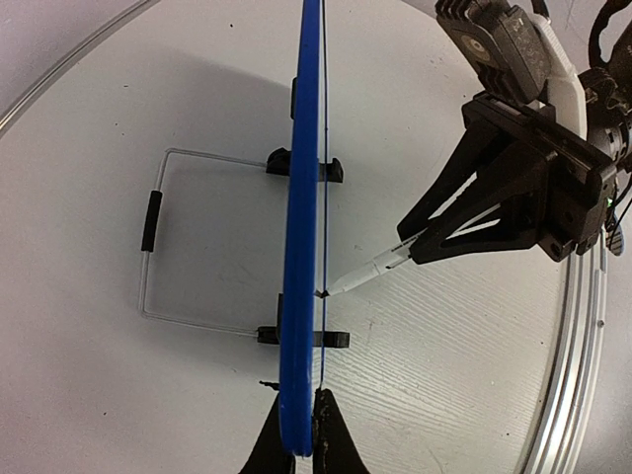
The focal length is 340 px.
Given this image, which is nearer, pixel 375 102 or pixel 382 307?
pixel 382 307

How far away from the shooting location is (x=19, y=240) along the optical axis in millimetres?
245

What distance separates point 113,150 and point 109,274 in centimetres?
12.9

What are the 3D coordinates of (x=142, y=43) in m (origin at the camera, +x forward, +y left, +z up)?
(0.359, 0.217, 0.246)

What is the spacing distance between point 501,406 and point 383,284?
191 mm

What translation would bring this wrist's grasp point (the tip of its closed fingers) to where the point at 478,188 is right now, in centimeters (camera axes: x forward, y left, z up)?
(5.7, -8.4, 7.3)

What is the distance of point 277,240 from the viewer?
0.301 metres

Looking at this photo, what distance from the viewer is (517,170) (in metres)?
0.139

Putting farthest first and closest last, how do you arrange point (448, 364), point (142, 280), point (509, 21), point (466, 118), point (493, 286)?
point (493, 286), point (448, 364), point (142, 280), point (466, 118), point (509, 21)

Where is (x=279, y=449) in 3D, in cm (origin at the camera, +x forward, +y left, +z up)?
(6.2, 0.6, -4.7)

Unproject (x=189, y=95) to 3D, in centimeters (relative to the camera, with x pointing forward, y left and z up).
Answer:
(34.0, 13.2, 15.2)

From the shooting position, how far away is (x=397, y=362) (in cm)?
28.0

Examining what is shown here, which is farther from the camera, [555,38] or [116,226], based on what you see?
[116,226]

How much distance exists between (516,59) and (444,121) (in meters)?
0.329

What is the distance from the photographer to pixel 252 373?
25.4 centimetres

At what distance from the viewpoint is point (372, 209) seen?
0.332 m

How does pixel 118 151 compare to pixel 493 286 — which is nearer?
pixel 118 151

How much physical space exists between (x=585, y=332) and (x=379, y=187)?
13.50 inches

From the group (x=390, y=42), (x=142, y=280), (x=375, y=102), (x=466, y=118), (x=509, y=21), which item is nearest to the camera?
(x=509, y=21)

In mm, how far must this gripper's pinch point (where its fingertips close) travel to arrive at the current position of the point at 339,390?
190

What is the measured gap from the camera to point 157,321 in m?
0.253

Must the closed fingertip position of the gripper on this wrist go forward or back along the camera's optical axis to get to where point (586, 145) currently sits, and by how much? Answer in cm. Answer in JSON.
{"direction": "forward", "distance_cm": 2.8}

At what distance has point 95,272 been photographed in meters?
0.254

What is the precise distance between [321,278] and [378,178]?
0.128 m

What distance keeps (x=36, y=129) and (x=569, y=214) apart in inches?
19.16

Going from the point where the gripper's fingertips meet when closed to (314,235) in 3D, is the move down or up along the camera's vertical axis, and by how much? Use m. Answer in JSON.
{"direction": "up", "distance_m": 0.051}

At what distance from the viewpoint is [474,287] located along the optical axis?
32.4 centimetres
